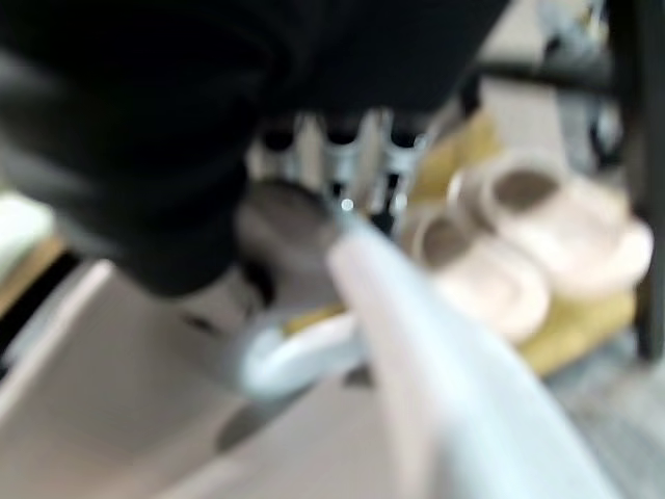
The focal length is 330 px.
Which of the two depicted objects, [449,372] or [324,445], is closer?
[449,372]

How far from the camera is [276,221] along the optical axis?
0.090 meters

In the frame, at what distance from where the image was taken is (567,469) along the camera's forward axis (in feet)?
0.270

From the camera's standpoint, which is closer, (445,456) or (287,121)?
(445,456)

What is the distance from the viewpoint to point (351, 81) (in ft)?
0.239

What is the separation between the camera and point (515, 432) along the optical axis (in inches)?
3.12

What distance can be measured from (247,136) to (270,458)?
0.395 feet

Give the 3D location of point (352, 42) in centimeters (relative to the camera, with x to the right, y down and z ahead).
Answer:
(0.7, -4.4, 6.5)

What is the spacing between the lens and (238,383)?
0.143 meters

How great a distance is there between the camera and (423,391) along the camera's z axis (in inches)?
3.06

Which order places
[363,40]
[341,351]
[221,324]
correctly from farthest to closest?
[341,351] → [221,324] → [363,40]

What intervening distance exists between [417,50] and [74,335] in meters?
0.143

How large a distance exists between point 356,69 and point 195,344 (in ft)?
0.385

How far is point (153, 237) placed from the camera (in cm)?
7.0

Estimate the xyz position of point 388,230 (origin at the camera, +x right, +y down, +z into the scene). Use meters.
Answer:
(0.038, -0.019, 0.175)

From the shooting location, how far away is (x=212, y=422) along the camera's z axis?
13.6 cm

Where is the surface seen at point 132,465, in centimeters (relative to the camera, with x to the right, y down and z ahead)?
(-7.0, 7.6, 12.5)

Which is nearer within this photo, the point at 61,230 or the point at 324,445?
the point at 61,230

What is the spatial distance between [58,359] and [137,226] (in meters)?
0.090

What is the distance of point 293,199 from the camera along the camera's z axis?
92 millimetres

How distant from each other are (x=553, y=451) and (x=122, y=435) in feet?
0.467

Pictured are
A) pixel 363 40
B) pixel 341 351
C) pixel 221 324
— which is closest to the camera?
pixel 363 40

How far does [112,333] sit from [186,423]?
4.7 centimetres
